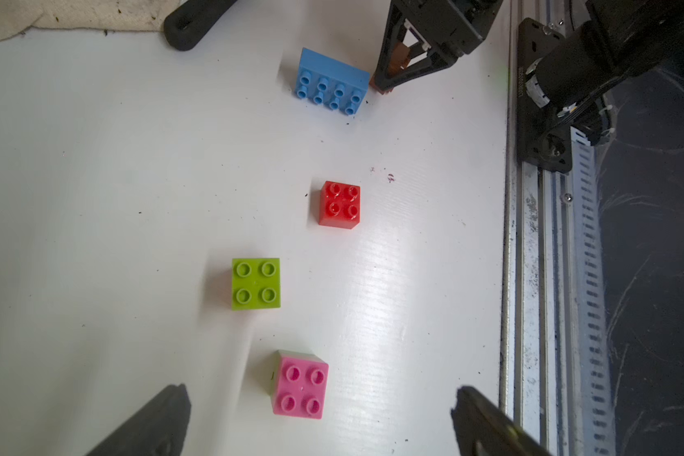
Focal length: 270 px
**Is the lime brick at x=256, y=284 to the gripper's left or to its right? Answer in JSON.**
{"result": "left"}

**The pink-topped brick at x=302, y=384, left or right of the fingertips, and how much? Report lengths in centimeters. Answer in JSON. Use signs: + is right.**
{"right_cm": -1.2}

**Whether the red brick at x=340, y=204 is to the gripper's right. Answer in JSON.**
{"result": true}

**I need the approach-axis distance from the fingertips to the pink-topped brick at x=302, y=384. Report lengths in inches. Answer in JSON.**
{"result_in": 2.2}

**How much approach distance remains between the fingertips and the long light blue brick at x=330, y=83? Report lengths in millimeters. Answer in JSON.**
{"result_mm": 216}

